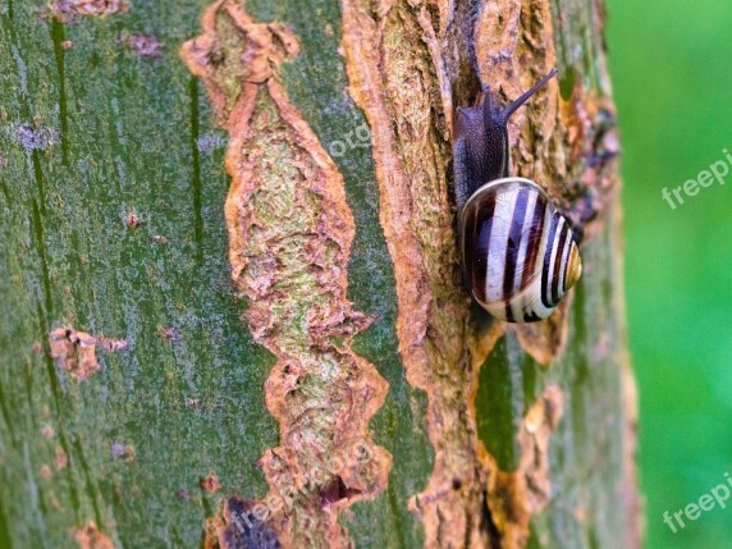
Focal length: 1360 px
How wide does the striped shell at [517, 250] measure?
About 2.0 centimeters.

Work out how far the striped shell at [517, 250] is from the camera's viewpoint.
About 19.0 centimeters.

